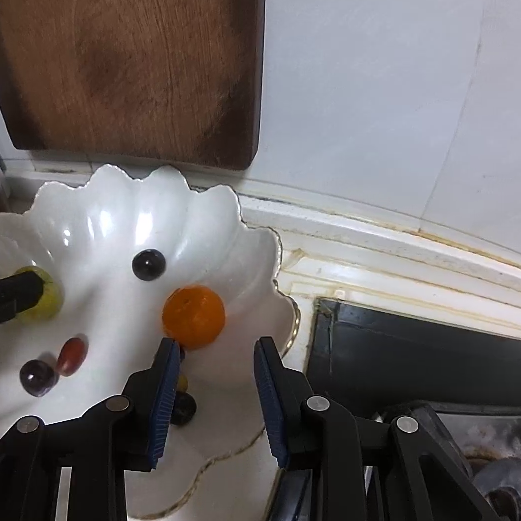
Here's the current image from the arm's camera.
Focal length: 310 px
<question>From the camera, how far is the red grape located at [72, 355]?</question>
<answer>0.204 meters.</answer>
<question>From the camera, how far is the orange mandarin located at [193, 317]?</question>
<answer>0.202 meters.</answer>
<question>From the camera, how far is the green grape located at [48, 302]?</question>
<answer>0.224 meters.</answer>
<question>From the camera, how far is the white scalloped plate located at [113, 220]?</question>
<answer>0.283 meters.</answer>
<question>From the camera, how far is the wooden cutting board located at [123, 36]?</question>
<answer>0.159 meters.</answer>
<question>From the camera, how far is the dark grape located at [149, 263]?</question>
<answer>0.250 meters.</answer>
